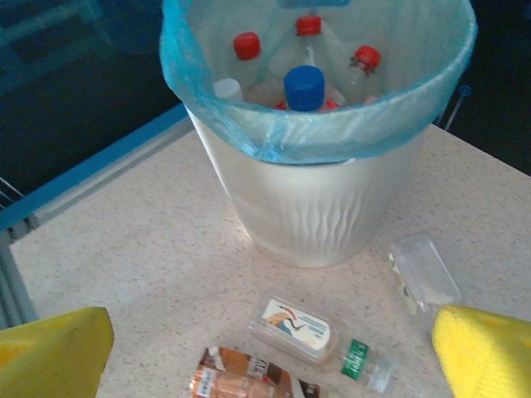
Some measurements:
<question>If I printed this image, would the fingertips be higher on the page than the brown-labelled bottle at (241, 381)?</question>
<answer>Yes.</answer>
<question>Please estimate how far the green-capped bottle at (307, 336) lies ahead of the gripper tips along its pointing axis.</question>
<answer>Around 18.8 centimeters.</answer>
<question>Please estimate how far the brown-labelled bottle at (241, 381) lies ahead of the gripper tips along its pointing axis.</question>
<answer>Around 15.2 centimeters.</answer>
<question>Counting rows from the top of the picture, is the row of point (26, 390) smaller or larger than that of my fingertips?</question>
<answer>Larger.</answer>
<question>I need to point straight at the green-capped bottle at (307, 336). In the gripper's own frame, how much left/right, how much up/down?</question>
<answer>Right 4.3 centimeters, down 22.0 centimeters.</answer>
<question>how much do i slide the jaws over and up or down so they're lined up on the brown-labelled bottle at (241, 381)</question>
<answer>Left 2.9 centimeters, down 24.7 centimeters.</answer>
